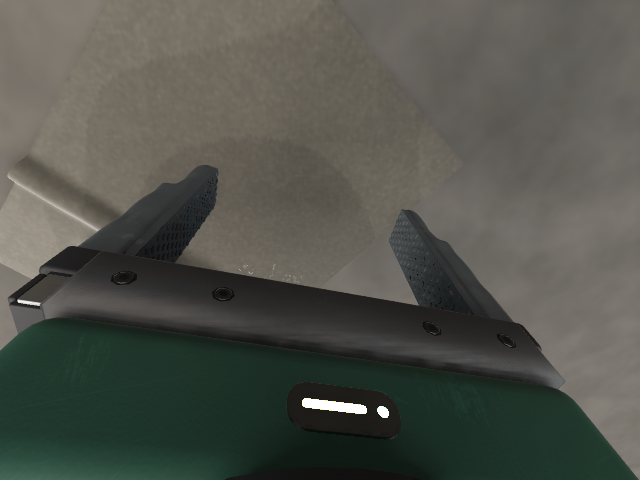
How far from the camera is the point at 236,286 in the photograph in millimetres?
71

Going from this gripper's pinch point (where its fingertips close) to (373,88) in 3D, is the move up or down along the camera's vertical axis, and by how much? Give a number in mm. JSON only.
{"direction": "up", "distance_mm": 83}

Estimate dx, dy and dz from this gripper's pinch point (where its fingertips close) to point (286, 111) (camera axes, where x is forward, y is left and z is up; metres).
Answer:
(0.026, 0.017, 0.069)

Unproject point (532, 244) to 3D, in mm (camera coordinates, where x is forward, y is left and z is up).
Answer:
(272, -190, -4)

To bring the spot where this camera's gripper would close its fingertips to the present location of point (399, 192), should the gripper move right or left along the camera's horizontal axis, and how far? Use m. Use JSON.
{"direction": "right", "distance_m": 0.070}

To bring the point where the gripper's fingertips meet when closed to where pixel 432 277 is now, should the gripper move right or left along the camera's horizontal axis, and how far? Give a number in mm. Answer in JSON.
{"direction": "right", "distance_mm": 57}

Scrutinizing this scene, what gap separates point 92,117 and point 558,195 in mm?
358

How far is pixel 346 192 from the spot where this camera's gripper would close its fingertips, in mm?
65

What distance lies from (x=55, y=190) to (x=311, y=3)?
0.22 meters

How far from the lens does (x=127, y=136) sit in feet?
0.70

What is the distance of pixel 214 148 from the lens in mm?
221

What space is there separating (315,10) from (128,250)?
17.8 cm

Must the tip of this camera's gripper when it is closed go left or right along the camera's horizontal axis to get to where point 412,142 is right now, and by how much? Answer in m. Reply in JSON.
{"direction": "right", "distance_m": 0.075}

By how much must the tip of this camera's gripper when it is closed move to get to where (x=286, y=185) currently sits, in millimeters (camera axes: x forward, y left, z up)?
(52, 20, 23)

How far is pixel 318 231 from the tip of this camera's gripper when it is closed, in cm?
7.4

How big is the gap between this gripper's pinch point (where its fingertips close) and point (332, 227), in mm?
73

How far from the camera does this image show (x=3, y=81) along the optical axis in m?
0.20

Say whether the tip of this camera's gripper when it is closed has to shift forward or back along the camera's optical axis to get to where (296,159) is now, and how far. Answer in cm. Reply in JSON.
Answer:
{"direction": "forward", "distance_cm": 4.2}

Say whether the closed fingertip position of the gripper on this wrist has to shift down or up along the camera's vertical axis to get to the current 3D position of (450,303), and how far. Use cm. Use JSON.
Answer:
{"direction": "down", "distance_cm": 4.5}

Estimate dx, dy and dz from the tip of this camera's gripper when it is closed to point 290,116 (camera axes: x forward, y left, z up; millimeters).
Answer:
(28, 14, 67)
